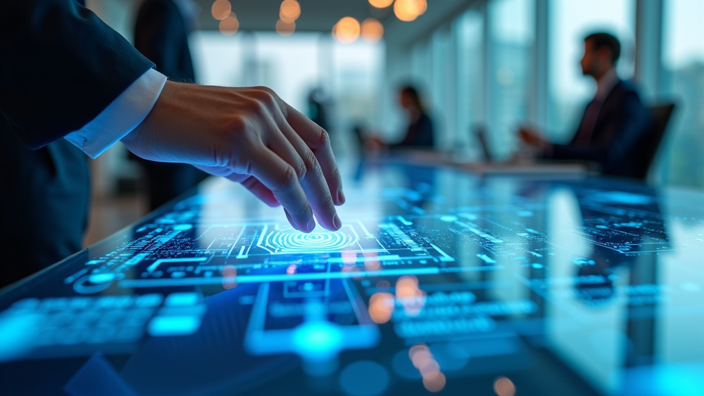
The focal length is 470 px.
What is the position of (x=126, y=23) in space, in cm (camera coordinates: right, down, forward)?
(-363, -281, 750)

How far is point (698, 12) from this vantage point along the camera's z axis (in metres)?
3.11

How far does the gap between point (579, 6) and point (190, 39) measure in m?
4.06

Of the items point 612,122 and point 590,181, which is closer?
point 590,181

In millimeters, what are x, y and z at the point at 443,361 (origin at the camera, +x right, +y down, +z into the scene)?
(54, 97, 275)

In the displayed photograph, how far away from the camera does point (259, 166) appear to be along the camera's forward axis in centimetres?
51

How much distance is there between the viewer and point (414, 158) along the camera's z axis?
2961mm

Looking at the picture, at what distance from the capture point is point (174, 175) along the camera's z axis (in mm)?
1703

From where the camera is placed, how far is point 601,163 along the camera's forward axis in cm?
245

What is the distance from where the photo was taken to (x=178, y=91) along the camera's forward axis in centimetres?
55

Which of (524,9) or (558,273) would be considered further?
(524,9)

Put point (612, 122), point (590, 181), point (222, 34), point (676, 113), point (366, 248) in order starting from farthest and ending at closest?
1. point (222, 34)
2. point (676, 113)
3. point (612, 122)
4. point (590, 181)
5. point (366, 248)

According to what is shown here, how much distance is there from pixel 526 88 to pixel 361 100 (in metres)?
5.26

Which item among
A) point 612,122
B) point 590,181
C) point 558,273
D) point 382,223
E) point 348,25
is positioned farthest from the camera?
point 348,25

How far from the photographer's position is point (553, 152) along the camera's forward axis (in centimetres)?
244

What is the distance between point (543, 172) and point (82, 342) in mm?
1671

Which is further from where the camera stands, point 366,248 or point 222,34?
point 222,34

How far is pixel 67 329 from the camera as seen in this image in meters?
0.33

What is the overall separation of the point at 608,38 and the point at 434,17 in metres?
5.48

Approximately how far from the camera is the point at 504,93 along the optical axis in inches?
247

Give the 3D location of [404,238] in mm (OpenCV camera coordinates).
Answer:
(69, 54, 615)

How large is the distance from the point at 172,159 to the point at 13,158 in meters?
0.47

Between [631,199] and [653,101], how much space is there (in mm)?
3120
